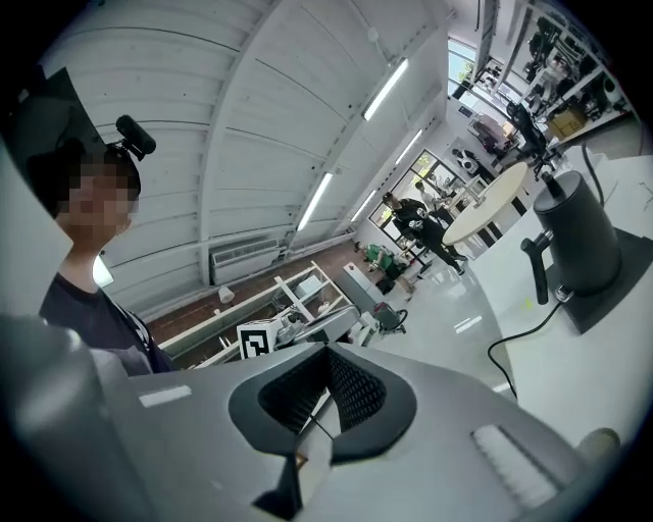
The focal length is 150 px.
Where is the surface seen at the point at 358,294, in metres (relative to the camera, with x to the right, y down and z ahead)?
(0.800, 0.780, 3.914)

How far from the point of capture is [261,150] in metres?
1.554

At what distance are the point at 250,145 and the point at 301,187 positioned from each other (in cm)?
126.5

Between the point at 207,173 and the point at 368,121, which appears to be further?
the point at 368,121

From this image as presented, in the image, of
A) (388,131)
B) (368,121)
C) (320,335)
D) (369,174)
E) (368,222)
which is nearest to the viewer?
(320,335)

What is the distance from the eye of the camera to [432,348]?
4.463 feet

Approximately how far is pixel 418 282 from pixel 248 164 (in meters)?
3.954

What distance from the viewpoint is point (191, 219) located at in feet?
4.992

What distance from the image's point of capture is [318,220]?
400.9 centimetres

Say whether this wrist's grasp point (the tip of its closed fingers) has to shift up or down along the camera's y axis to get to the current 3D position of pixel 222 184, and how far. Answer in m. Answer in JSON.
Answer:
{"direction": "up", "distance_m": 1.022}

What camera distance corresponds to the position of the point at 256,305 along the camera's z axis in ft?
8.007

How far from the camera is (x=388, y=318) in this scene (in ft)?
8.064

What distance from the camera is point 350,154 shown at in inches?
105.71

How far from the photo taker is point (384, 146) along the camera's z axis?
311.4 centimetres

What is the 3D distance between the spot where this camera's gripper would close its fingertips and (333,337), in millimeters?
106

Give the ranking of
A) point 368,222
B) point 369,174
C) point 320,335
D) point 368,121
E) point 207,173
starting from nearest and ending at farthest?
point 320,335
point 207,173
point 368,121
point 369,174
point 368,222

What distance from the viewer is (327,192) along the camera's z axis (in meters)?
3.253

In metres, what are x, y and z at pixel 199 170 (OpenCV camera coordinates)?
(-1.346, -0.982, 1.199)

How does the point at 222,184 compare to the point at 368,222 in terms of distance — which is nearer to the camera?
the point at 222,184

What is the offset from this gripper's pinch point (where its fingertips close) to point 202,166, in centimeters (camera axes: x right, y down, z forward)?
(-125.6, -103.8, 104.5)

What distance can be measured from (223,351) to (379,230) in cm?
571.8

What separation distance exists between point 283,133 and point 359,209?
3493 millimetres

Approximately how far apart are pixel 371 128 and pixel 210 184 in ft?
9.759

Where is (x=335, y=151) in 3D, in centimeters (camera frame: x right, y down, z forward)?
(12.8, -193.1, 230.3)

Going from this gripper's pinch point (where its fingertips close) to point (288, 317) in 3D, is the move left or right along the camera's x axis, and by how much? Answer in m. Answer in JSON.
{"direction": "left", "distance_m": 0.064}

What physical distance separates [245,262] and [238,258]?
220mm

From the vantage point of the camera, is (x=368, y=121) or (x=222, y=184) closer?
(x=222, y=184)
